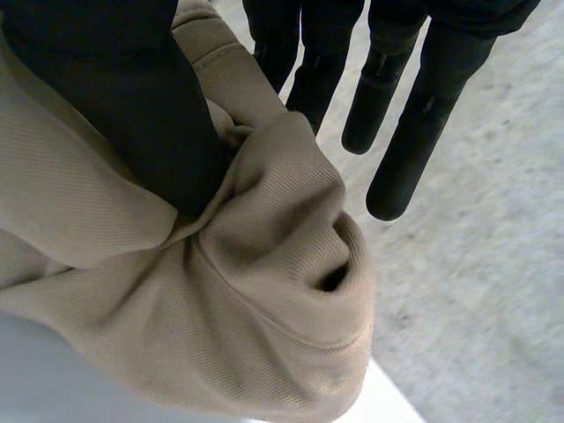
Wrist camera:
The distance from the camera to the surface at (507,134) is 19.4 inches.
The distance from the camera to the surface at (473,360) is 17.8 inches.
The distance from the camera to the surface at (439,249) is 19.6 inches.
